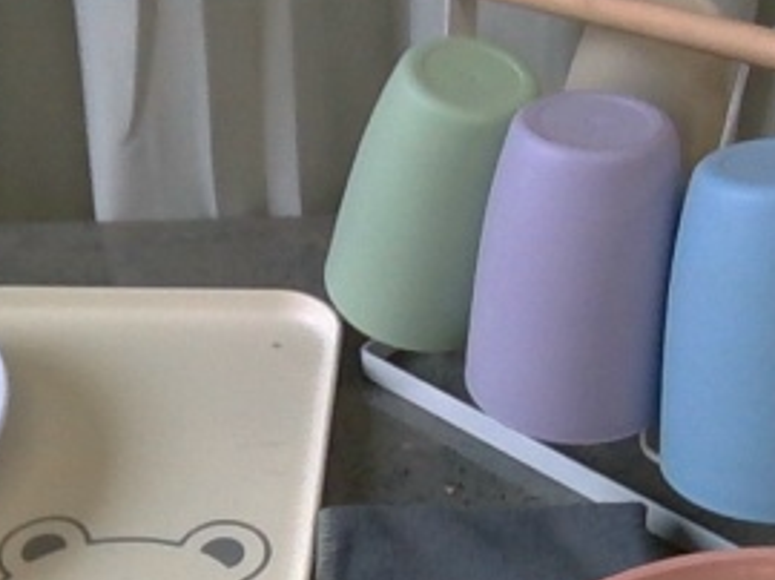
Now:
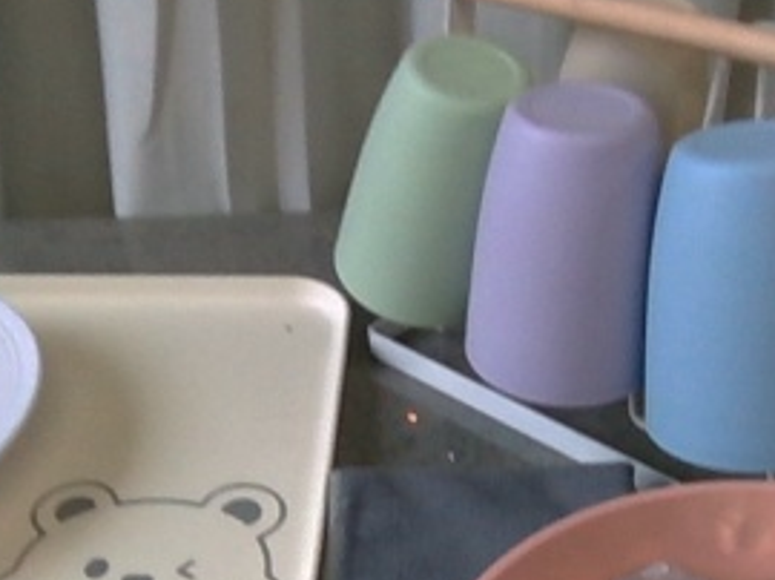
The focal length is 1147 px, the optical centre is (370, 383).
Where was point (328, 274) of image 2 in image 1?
[318, 289]
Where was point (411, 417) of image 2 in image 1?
[407, 445]
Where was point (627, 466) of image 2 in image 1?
[639, 506]
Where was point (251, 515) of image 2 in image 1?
[233, 557]
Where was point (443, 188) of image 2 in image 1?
[442, 204]
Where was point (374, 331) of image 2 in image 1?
[367, 351]
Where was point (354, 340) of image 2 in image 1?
[346, 360]
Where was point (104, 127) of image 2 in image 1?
[84, 127]
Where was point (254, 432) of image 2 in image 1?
[237, 461]
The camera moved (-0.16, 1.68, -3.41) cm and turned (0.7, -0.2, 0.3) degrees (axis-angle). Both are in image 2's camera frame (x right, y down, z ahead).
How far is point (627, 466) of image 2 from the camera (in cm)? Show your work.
In image 1: (639, 506)
Lens distortion: small
With the camera's turn undone = (639, 506) rotated by (-0.7, 0.2, -0.3) degrees = (644, 519)
Parallax in y = 519 − 466 = 53 px
Pixels from centre = 519 − 383 = 136 px
Depth = (focal length × move down − pixels from centre × move ahead) ÷ parallax = (1147 × 1.68 − 136 × (-3.41)) ÷ 53 = (1926.96 − (-463.76)) ÷ 53 = 2390.72 ÷ 53 = 45.1 cm
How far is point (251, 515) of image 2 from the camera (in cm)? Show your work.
In image 1: (233, 557)
Lens distortion: small
With the camera's turn undone = (233, 557) rotated by (-0.7, 0.2, -0.3) degrees = (238, 572)
Parallax in y = 572 − 515 = 57 px
Pixels from centre = 572 − 383 = 189 px
Depth = (focal length × move down − pixels from centre × move ahead) ÷ parallax = (1147 × 1.68 − 189 × (-3.41)) ÷ 57 = (1926.96 − (-644.49)) ÷ 57 = 2571.45 ÷ 57 = 45.1 cm
